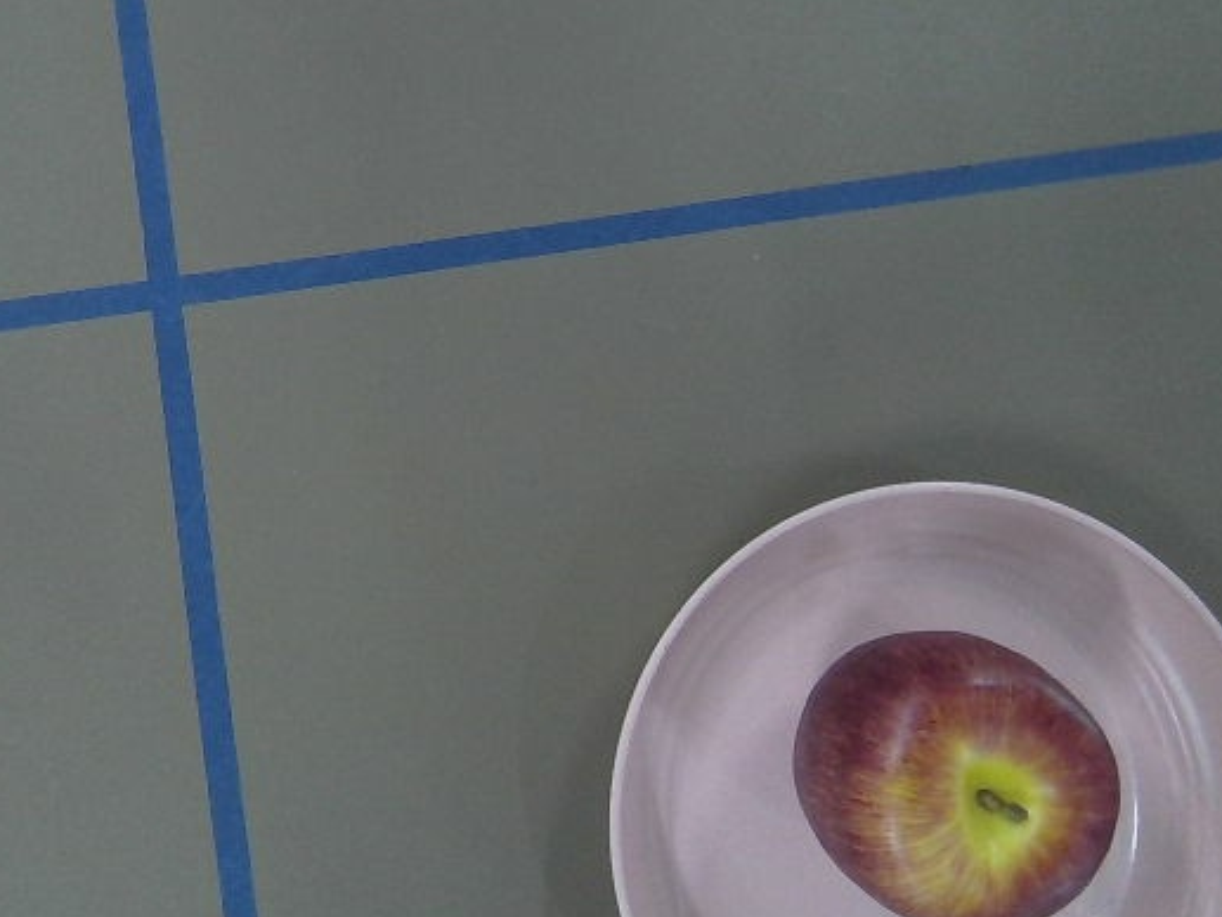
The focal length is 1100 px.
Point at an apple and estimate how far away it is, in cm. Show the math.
Location: (956, 774)
Opposite edges: (853, 881), (1053, 681)
Apparent size = √((1053 − 853)² + (881 − 681)²) = 283 px
Actual size ≈ 7.5 cm
Distance from the camera = focal length × actual size ÷ apparent size = 1100 × 7.5 ÷ 283 = 29.2 cm
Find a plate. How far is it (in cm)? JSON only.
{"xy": [741, 911], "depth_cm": 34.2}
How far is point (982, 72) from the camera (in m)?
0.376
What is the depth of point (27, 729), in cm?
35.2
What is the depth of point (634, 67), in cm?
37.5
